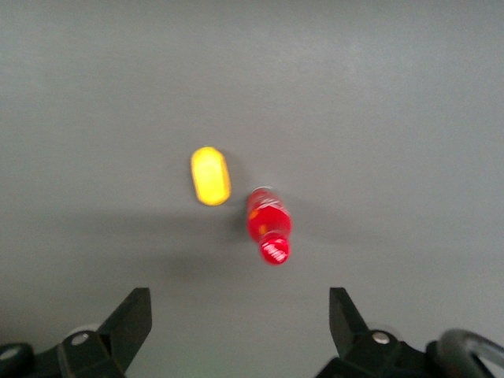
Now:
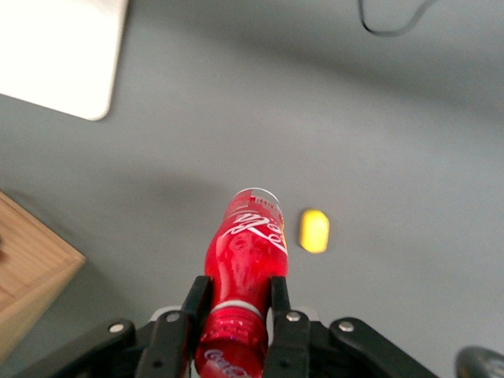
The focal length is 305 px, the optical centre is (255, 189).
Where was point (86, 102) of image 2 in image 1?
out of view
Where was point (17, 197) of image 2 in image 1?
out of view
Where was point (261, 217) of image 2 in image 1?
moved
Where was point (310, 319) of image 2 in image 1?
on the gripper
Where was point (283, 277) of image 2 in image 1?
on the gripper
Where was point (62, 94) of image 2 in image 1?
out of view
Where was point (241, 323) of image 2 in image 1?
moved
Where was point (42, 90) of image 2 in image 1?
out of view
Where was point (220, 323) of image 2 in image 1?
moved
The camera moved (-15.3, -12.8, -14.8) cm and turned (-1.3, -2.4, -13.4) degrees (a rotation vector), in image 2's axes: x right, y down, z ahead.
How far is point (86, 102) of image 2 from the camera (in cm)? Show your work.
In image 1: out of view, so can't triangulate
Estimated depth ≈ 55.3 cm
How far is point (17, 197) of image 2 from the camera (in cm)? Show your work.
In image 1: out of view, so can't triangulate
Estimated depth ≈ 59.8 cm
